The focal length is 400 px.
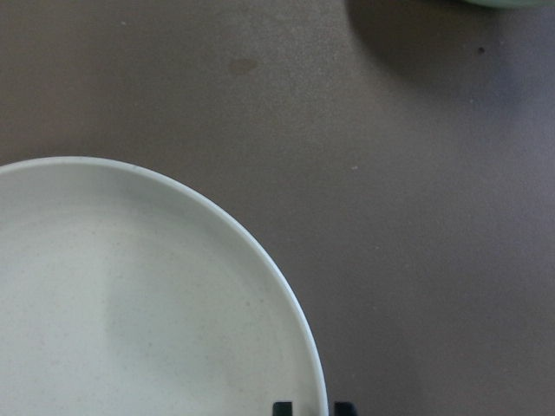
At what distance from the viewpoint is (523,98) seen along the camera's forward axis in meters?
0.182

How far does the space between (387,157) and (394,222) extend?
30 millimetres

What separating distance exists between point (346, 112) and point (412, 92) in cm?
3.2

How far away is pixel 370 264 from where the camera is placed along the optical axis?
0.176 metres

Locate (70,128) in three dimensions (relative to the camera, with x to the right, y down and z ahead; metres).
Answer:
(-0.099, -0.037, 0.190)

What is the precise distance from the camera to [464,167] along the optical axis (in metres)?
0.179

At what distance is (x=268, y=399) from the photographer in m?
0.167

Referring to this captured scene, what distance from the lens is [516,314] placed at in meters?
0.171

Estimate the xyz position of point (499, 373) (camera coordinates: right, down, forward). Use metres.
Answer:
(0.093, 0.070, 0.168)

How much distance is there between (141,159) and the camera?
18.7 cm

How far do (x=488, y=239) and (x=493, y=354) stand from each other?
49mm

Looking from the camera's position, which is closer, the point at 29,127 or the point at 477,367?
the point at 477,367

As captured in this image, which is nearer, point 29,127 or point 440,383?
point 440,383

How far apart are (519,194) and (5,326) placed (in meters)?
0.232

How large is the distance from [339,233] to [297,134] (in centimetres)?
4.9

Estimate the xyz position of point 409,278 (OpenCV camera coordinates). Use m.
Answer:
(0.057, 0.031, 0.174)

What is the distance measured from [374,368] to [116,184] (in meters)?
0.135

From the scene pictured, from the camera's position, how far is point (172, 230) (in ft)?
0.580

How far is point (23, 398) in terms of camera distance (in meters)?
0.170

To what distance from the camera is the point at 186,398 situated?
171 millimetres
